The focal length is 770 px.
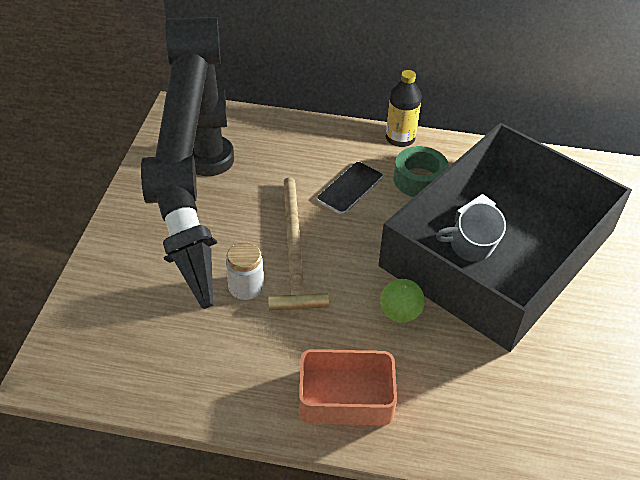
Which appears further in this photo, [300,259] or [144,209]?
[144,209]

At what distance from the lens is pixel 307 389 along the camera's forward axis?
1.302 m

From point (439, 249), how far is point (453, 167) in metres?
0.165

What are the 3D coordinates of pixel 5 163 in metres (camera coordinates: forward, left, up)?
(3.035, 1.244, 0.303)

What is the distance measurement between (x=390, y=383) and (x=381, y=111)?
0.855 metres

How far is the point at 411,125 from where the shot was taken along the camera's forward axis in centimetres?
169.8

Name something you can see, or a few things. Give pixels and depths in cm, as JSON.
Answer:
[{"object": "hammer", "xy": [295, 261], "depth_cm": 146.6}, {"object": "phone", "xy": [349, 188], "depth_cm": 163.1}]

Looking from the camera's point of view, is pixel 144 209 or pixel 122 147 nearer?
pixel 144 209

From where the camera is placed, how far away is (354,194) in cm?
161.9

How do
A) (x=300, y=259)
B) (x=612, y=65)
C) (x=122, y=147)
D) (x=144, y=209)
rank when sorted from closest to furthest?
(x=300, y=259) → (x=144, y=209) → (x=612, y=65) → (x=122, y=147)

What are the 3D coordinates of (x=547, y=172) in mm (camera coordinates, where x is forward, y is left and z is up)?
(1597, -474, 141)

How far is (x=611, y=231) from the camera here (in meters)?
1.553

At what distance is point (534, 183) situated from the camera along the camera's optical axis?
163.8 cm

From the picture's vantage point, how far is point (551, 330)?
140.2cm

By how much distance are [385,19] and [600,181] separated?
602 millimetres

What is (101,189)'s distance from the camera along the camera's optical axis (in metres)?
2.949

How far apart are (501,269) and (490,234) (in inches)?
2.96

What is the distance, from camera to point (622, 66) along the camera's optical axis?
1717 mm
